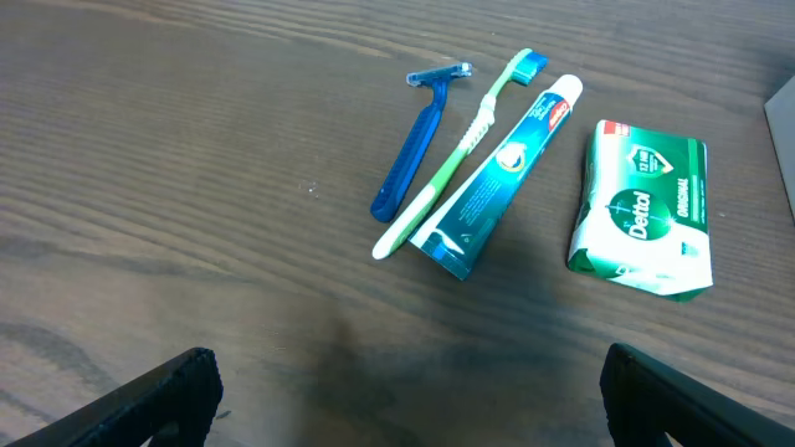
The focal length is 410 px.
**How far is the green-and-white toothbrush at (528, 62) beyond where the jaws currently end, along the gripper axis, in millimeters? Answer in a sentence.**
Along where the gripper points, the separation between its tips and the green-and-white toothbrush at (528, 62) is 217 mm.

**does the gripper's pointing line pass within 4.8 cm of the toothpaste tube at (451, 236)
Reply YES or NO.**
YES

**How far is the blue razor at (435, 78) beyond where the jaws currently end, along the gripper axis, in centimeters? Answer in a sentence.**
The along-axis distance from the fingertips to the blue razor at (435, 78) works out to 21.4 cm.

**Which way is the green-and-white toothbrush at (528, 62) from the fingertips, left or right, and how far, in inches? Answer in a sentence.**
With respect to the gripper tips, the lateral displacement of the green-and-white toothbrush at (528, 62) is 3.4 in to the right.

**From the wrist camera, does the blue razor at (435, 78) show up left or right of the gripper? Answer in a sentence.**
The blue razor at (435, 78) is positioned to the gripper's right.

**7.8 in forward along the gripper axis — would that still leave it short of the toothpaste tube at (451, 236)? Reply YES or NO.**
NO

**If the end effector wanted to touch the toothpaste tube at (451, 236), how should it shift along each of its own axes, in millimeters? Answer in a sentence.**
You'd move 26 mm to the right, 21 mm down and 105 mm forward.

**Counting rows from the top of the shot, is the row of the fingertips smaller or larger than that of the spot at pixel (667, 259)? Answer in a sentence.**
The row number is larger for the fingertips.

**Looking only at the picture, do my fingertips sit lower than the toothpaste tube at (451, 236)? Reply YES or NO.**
YES.

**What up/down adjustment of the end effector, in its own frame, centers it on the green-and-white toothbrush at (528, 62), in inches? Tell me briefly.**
Move the gripper 2.0 in up.

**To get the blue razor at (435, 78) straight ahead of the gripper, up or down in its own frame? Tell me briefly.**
It's up in the gripper's frame.

